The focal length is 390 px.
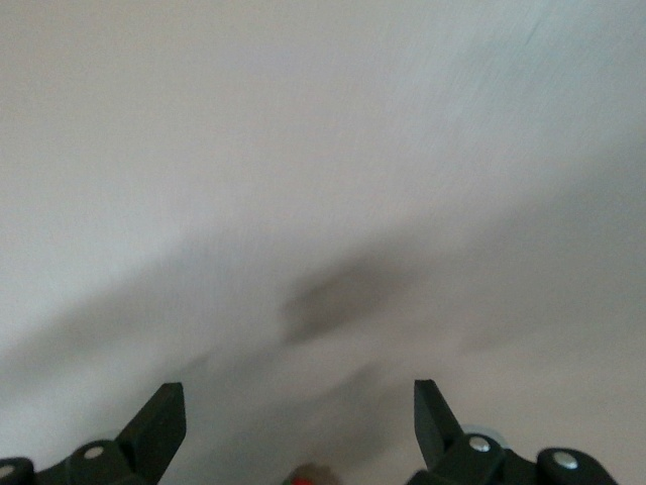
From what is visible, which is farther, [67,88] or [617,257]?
[67,88]

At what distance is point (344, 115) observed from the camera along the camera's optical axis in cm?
18.2

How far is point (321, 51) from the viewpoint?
0.587 ft

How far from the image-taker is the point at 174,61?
188 mm

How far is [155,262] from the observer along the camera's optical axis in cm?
20.7

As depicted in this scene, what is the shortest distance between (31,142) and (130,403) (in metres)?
0.154

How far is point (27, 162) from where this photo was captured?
207 millimetres

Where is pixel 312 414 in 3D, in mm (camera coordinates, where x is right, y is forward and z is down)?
(-7, 210, 92)

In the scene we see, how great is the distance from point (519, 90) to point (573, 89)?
2.2cm

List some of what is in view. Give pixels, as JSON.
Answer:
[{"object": "red scrap", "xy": [305, 481]}]

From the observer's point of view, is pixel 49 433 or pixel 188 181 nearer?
pixel 188 181

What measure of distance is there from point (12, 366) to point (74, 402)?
0.143ft

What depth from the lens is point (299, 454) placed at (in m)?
0.215

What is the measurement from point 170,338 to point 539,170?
0.205 metres

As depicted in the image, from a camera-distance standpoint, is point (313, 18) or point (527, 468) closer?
point (527, 468)

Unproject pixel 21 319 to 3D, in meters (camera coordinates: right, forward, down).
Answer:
(-0.177, 0.226, 0.044)

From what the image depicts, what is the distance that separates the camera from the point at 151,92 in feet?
0.628

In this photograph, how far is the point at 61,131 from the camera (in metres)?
0.202
